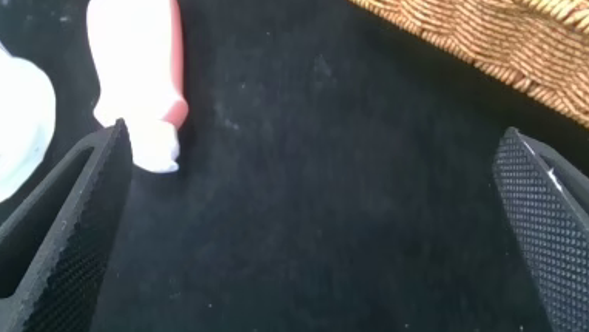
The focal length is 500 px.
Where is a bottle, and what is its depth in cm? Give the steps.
Position in the image: (139, 60)
Opposite edges: (99, 80), (182, 72)
Span in pixels = sqrt((182 - 99)^2 + (80 - 72)^2) = 83 px
Physical span: about 4.8 cm
Depth = focal length * physical span / span in pixels = 500 * 4.8 / 83 = 28.9 cm
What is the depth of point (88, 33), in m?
0.30
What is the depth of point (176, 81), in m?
0.28
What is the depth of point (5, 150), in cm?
27.3
